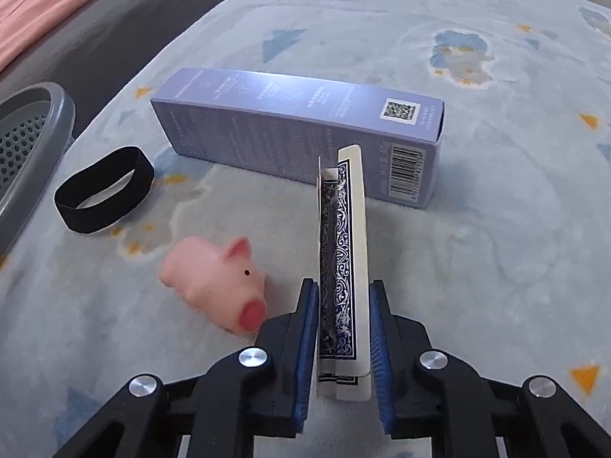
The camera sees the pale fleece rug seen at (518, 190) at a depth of 6.8 inches.
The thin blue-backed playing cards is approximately 0.7 inches in width.
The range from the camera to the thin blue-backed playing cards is 4.9 inches.
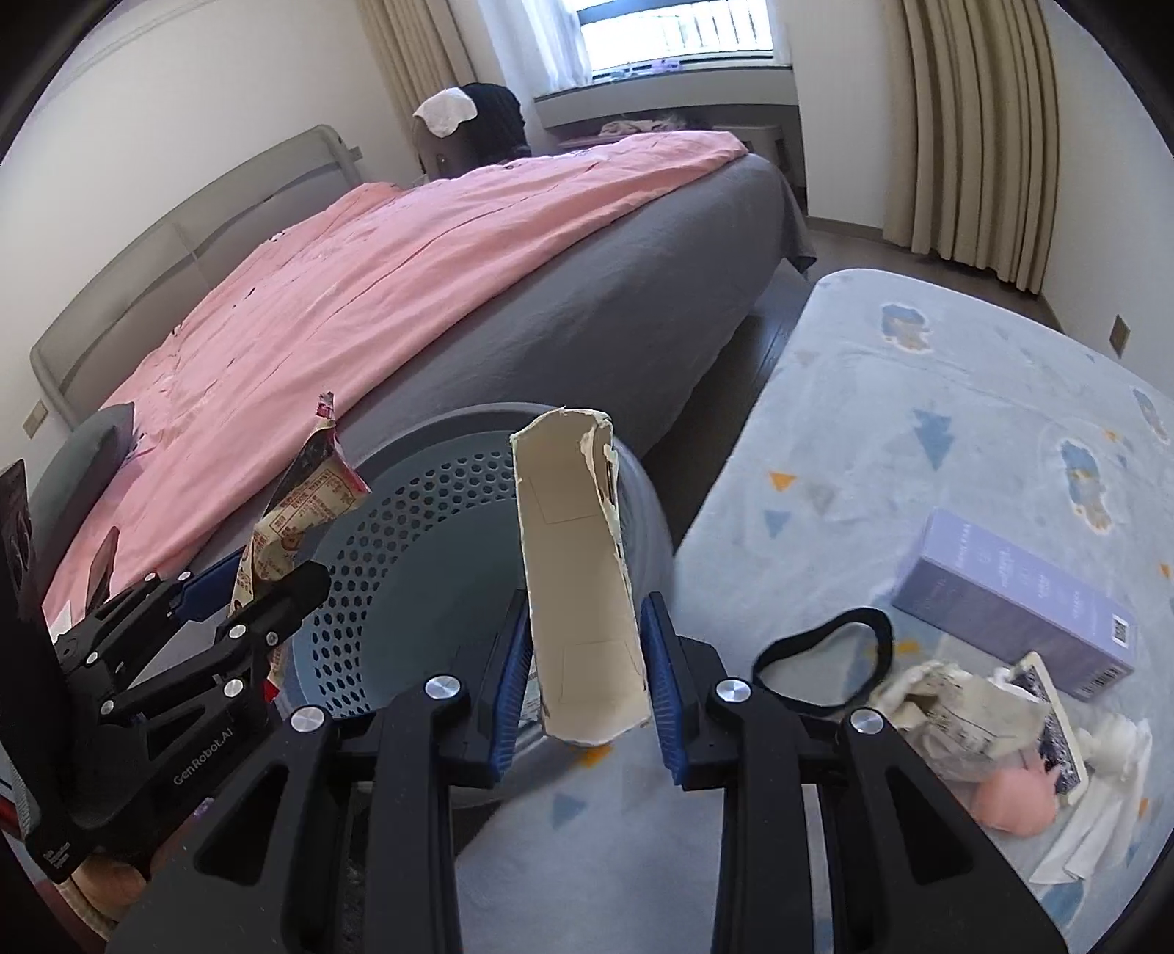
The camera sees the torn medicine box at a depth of 4.2 inches.
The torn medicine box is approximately 1.0 inches in width.
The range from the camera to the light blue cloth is 9.4 inches.
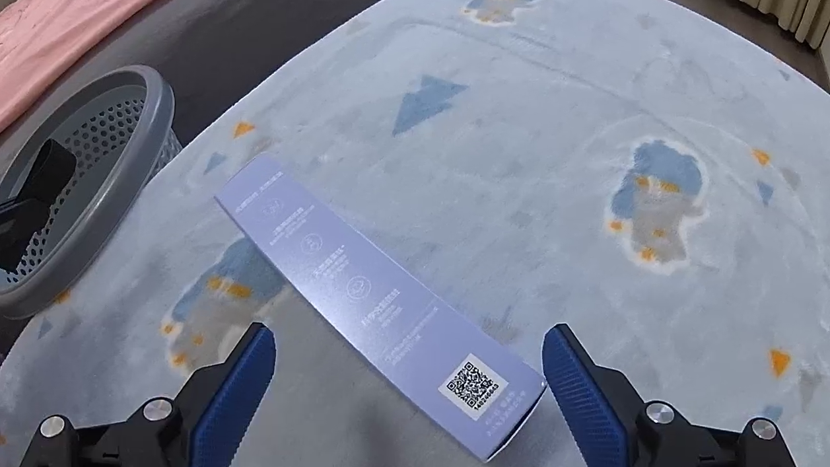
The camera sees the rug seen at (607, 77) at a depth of 9.3 inches.
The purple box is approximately 1.2 inches in width.
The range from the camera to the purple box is 5.1 inches.
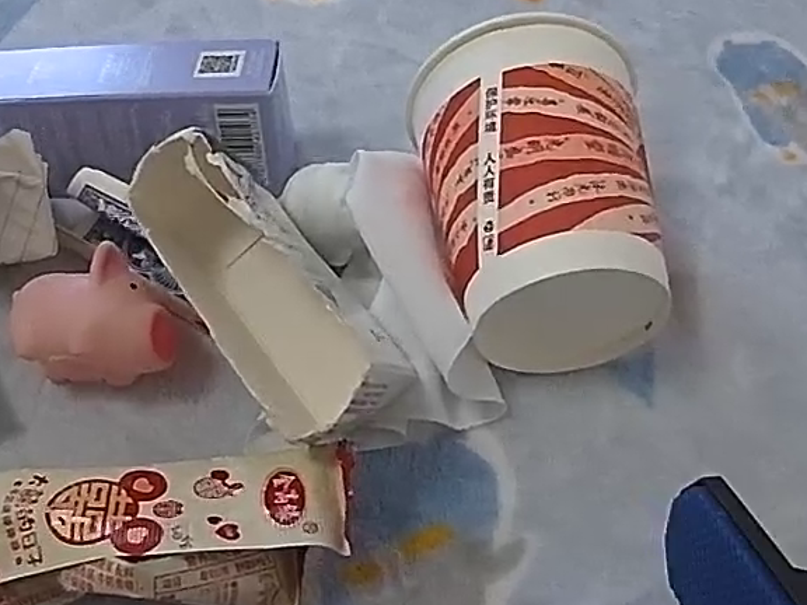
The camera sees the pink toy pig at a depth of 8.7 inches.
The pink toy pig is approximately 1.7 inches in width.
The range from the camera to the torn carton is 8.0 inches.
